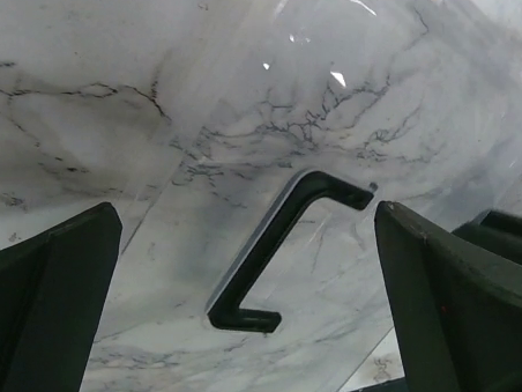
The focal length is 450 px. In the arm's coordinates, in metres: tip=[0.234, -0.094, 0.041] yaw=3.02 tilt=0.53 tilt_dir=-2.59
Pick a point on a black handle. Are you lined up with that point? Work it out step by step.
Black handle: pixel (256, 264)
Where the gripper would land: (218, 167)
Gap right in the image ≈ 0.011 m
Gap up in the image ≈ -0.045 m
Image right, in the arm's axes = (cos(yaw), sin(yaw)) = (cos(3.02), sin(3.02)) = (-0.993, 0.121)
Image up, in the arm's axes = (-sin(yaw), cos(yaw)) = (-0.121, -0.993)
Move = gap right * image right + gap up * image up = 0.011 * (-0.993, 0.121) + (-0.045) * (-0.121, -0.993) = (-0.005, 0.046) m
Goal = tip + move = (0.234, -0.094) + (-0.005, 0.046) = (0.229, -0.048) m
Length of the move = sqrt((-0.005)^2 + 0.046^2) = 0.046 m
Lined up (within 0.02 m)? 0.046 >= 0.02, so no
